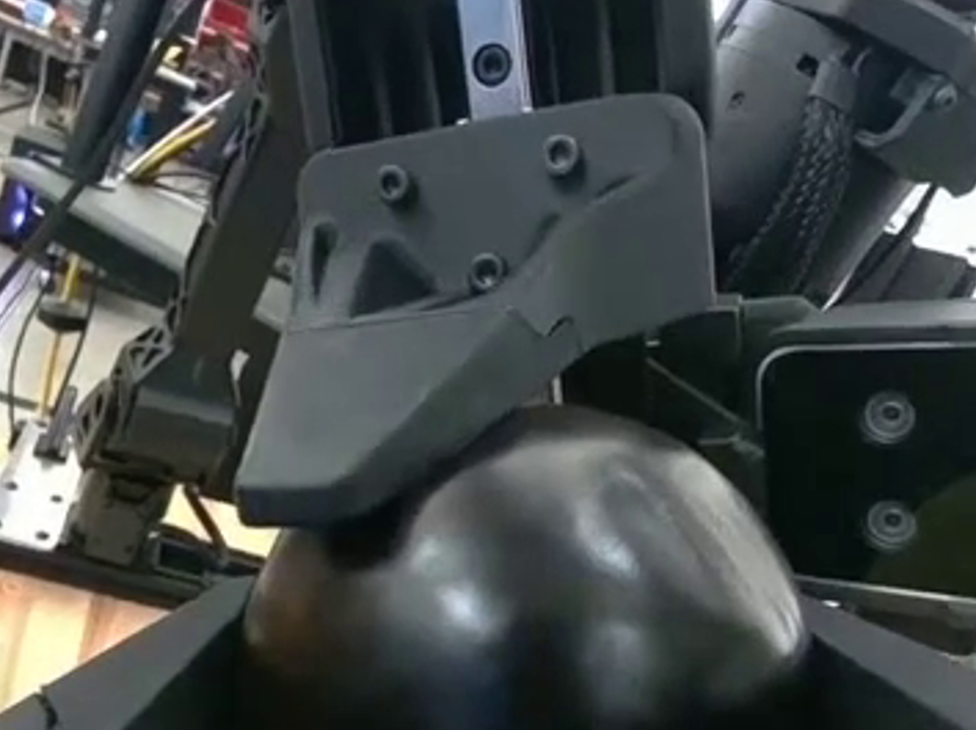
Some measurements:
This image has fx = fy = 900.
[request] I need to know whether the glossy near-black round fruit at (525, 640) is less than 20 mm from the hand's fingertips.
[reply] No
